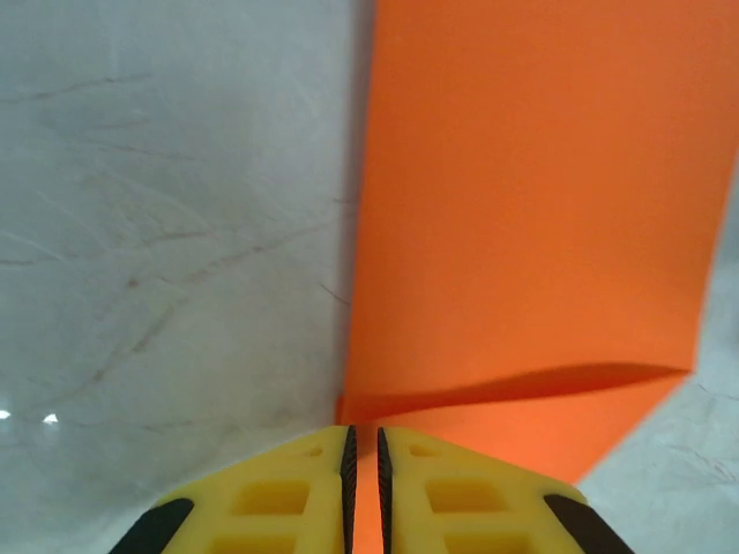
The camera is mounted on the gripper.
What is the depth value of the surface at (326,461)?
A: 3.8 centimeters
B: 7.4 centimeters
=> B
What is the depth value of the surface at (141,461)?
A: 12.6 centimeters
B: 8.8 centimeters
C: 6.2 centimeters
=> B
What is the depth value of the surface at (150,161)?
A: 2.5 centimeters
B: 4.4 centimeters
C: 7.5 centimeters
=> C
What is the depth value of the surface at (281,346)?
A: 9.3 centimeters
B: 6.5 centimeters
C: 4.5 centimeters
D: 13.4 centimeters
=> A
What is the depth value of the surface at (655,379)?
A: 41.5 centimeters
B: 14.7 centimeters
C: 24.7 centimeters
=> B
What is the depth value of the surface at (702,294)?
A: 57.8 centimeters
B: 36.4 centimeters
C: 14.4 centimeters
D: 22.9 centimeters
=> C
